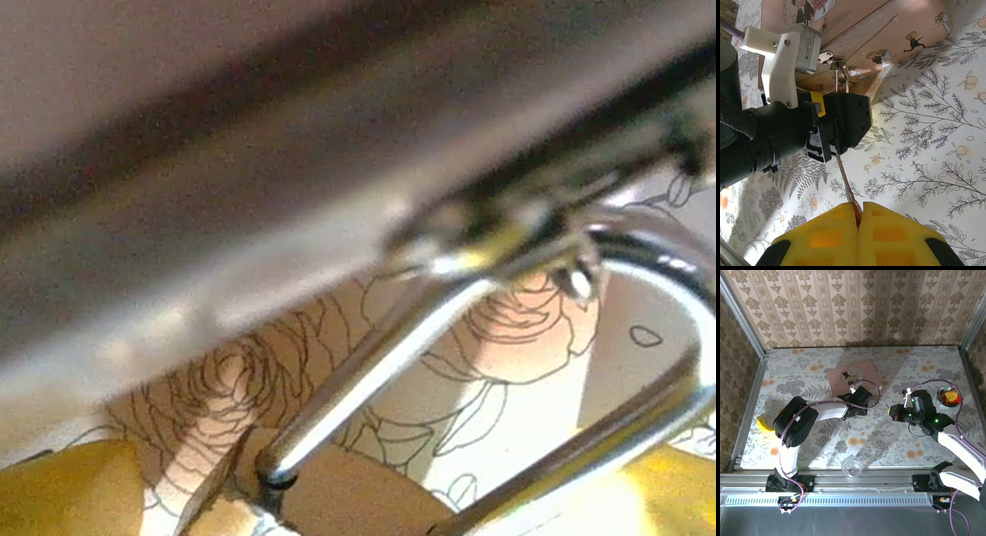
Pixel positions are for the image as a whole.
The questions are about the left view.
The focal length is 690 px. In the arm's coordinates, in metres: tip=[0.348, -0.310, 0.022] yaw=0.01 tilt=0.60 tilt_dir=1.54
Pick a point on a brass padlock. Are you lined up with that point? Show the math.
Brass padlock: at (334, 533)
Spot straight below the gripper: (353, 469)
Error right in the image ≈ -0.003 m
Error up in the image ≈ -0.007 m
Image right, in the arm's axes = (cos(yaw), sin(yaw)) = (cos(0.01), sin(0.01)) = (1.000, 0.010)
Image up, in the arm's axes = (-sin(yaw), cos(yaw)) = (-0.010, 1.000)
Move = error right × image right + error up × image up = -0.003 × (1.000, 0.010) + (-0.007) × (-0.010, 1.000) = (-0.003, -0.007) m
New position = tip + move = (0.348, -0.310) + (-0.003, -0.007) = (0.345, -0.317) m
Distance to move = √((-0.003)² + (-0.007)²) = 0.008 m
Lined up (within 0.02 m)? 0.008 < 0.02, so yes
